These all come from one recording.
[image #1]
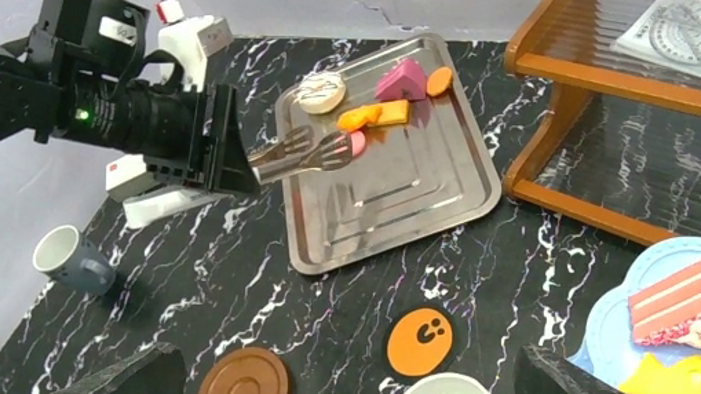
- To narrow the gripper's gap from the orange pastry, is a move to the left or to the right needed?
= right
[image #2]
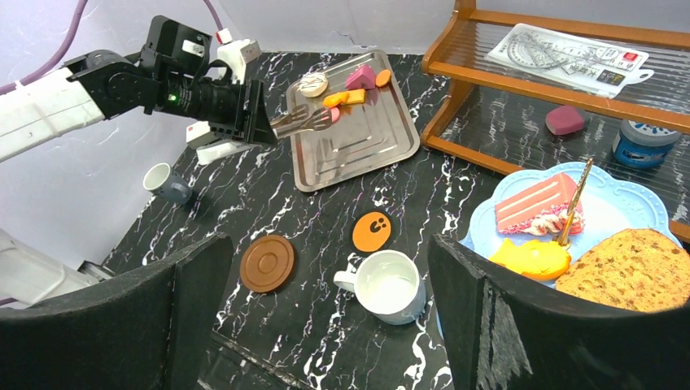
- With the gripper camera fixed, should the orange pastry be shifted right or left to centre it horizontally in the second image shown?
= left
